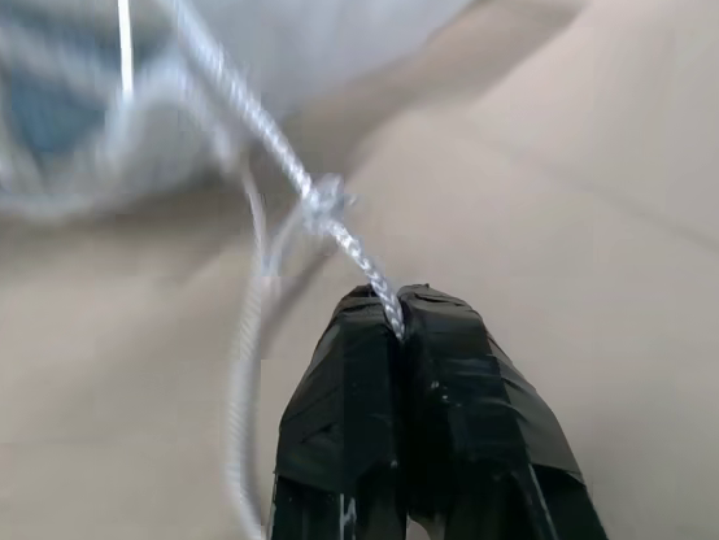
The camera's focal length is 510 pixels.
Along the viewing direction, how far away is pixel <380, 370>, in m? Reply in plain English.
From where the picture was taken, pixel <380, 370> is about 0.066 m away.
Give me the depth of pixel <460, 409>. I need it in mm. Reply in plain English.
The estimated depth of pixel <460, 409> from the camera is 61 mm.
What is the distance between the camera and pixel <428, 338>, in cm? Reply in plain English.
From the viewpoint of this photo, pixel <428, 338> is 7.0 cm away.
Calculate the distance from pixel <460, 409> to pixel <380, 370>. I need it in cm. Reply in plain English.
A straight line from pixel <460, 409> to pixel <380, 370> would be 1.1 cm long.
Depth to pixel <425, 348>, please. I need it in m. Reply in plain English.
In this image, the depth of pixel <425, 348> is roughly 0.069 m.
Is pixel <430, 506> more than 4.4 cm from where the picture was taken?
Yes
